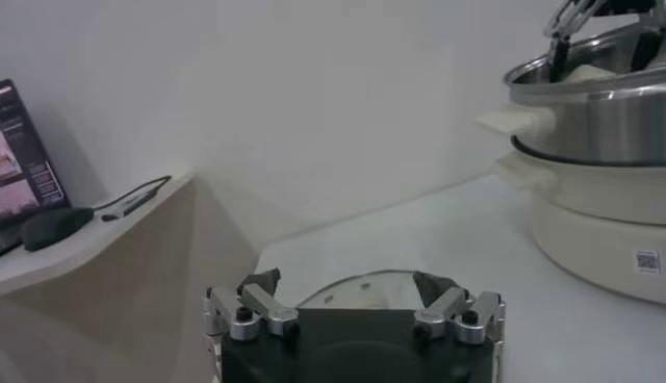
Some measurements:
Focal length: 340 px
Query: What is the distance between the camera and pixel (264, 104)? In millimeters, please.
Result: 649
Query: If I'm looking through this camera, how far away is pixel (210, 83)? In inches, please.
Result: 25.1
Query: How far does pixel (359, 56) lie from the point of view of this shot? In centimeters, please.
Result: 61.5
